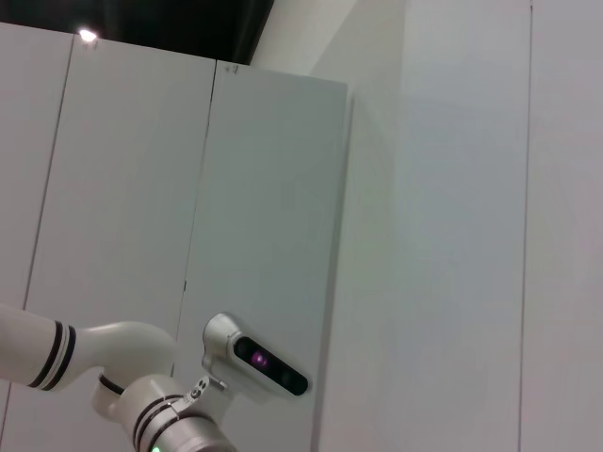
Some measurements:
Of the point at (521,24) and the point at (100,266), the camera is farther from the point at (100,266).
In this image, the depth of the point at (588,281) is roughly 0.58 m.
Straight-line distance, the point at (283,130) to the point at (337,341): 0.51 m.
